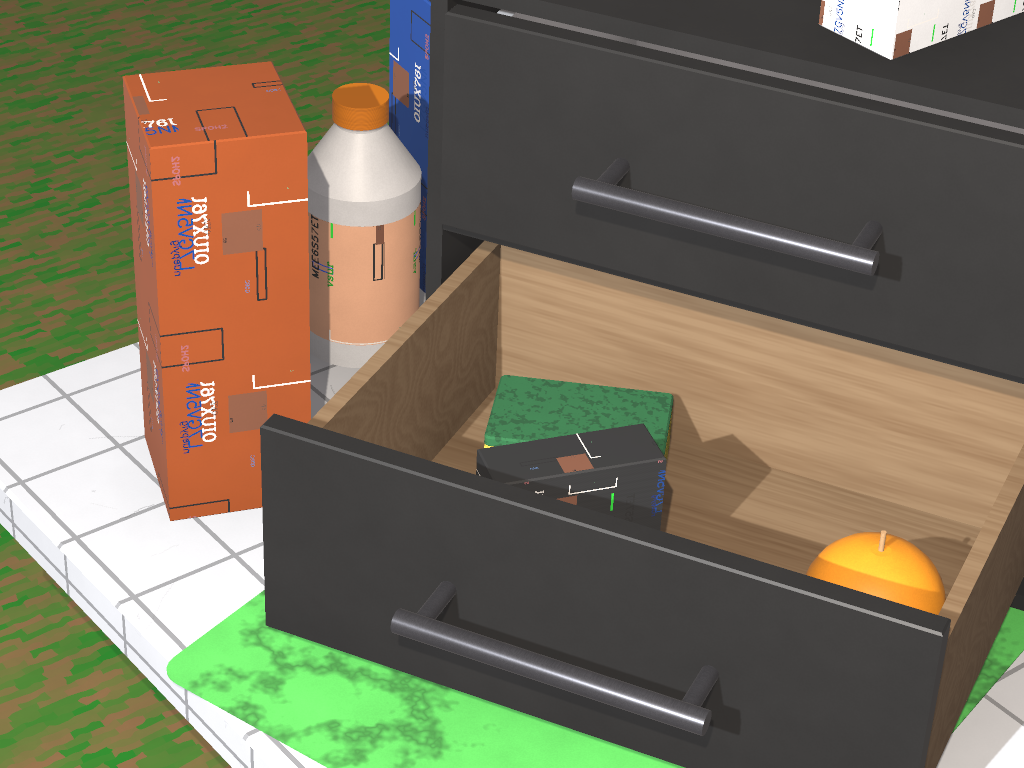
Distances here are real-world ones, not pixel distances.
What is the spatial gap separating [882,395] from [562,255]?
0.174 meters

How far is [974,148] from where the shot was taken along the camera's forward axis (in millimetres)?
1006

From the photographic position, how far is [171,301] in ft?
3.597

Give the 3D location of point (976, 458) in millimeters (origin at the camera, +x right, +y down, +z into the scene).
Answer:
(228, 37, 1146)

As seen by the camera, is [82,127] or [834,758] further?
[82,127]

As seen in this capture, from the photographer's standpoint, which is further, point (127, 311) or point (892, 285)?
point (127, 311)

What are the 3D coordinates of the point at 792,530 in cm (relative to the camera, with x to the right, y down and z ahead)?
(13.9, 7.3, 115.8)

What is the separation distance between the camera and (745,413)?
119.2 centimetres

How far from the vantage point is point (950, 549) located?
3.772 feet

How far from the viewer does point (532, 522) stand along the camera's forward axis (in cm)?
98.2

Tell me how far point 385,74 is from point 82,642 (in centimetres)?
124.2

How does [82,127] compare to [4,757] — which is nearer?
[4,757]

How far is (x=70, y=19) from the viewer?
3.328 meters

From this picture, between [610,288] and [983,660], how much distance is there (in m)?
0.267

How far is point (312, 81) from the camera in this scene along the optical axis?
3.192 m

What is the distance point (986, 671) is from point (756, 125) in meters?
0.278

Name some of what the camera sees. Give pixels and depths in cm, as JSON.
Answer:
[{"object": "bottle", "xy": [361, 230], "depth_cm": 124.0}]

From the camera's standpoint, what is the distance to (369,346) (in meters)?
1.281
